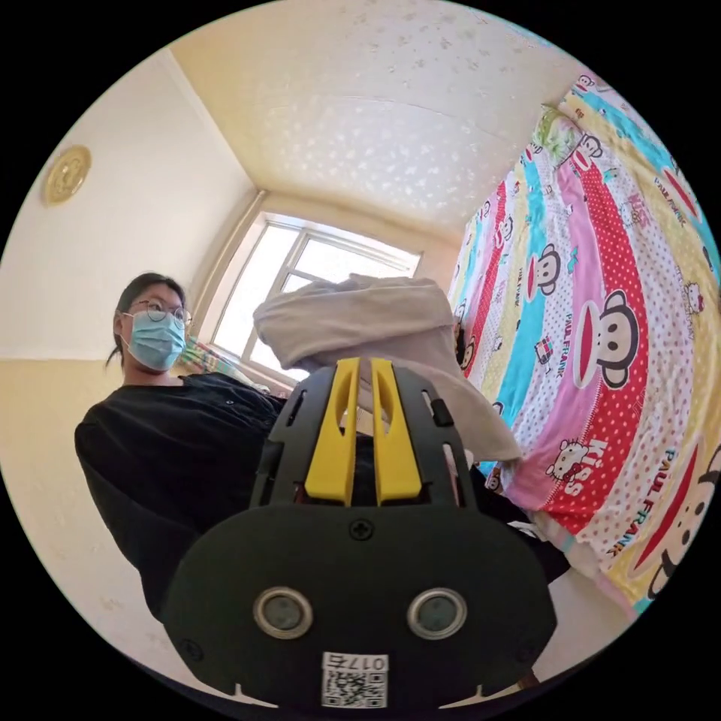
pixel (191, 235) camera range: 1.59 metres.
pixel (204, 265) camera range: 1.97 metres.
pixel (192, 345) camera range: 1.94 metres.
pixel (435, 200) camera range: 1.43 metres.
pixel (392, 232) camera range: 1.97 metres.
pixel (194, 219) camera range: 1.51 metres.
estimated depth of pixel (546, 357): 0.42 metres.
